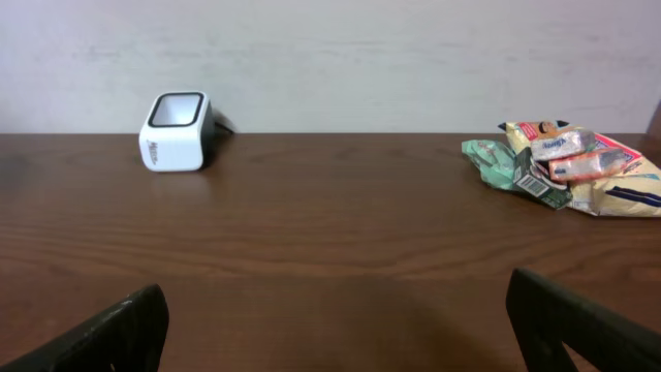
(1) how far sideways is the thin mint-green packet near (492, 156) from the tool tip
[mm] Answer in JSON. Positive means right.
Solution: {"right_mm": 226}
